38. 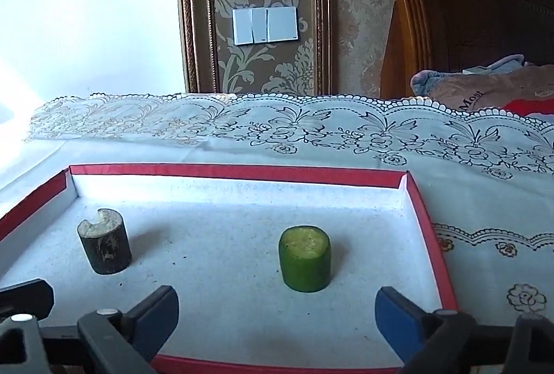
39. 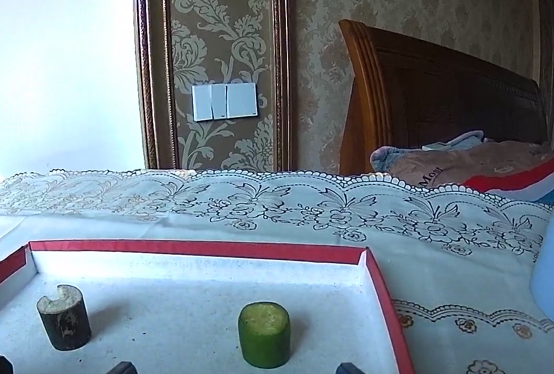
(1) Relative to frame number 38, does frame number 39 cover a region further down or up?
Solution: up
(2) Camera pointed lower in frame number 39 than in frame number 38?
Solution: no
